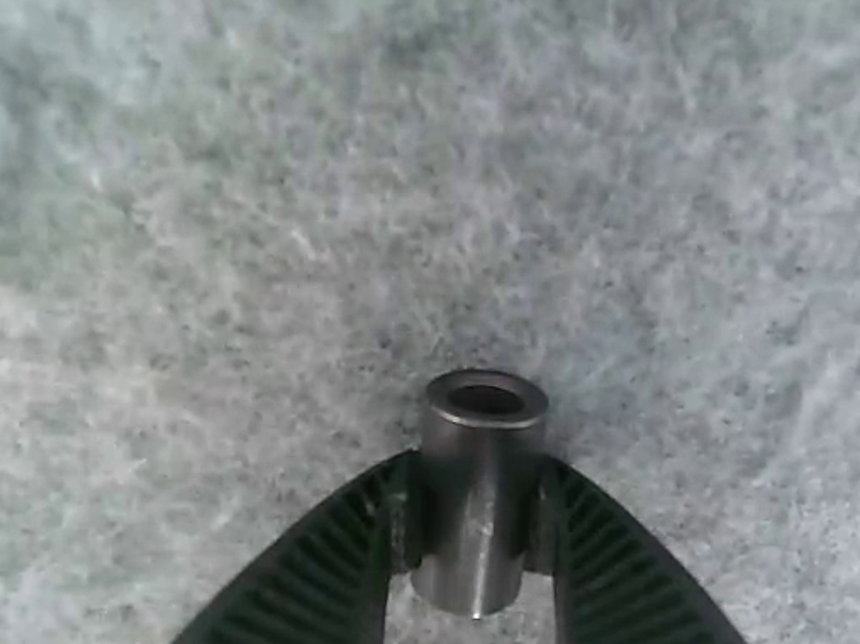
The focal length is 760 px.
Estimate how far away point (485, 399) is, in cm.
11.9
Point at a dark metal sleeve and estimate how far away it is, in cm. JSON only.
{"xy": [482, 431], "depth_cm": 10.9}
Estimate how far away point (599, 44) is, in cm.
10.7
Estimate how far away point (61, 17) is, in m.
0.107
